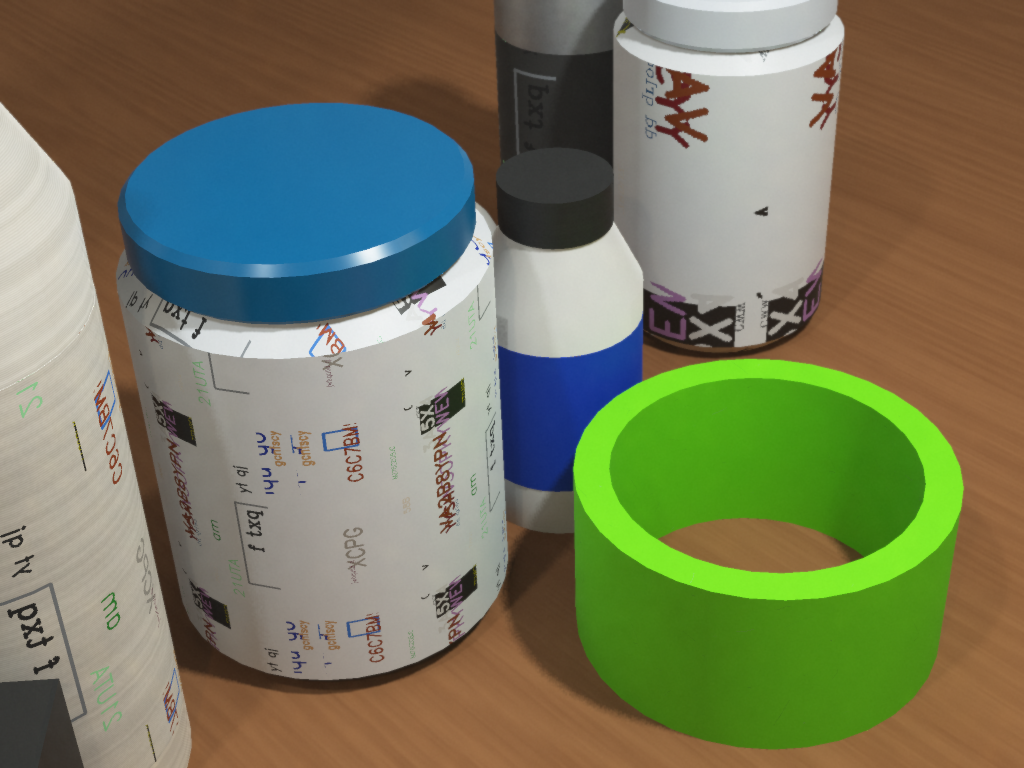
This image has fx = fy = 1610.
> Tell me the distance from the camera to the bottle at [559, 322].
Measured from the camera, the bottle at [559, 322] is 40.8 cm away.
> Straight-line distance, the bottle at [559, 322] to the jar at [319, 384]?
The bottle at [559, 322] and the jar at [319, 384] sit about 8.3 cm from each other.
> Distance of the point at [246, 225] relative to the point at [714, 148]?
The actual distance between the point at [714, 148] and the point at [246, 225] is close to 17.1 cm.
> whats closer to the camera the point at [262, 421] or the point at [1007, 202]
Of the point at [262, 421] and the point at [1007, 202], the camera is closer to the point at [262, 421].
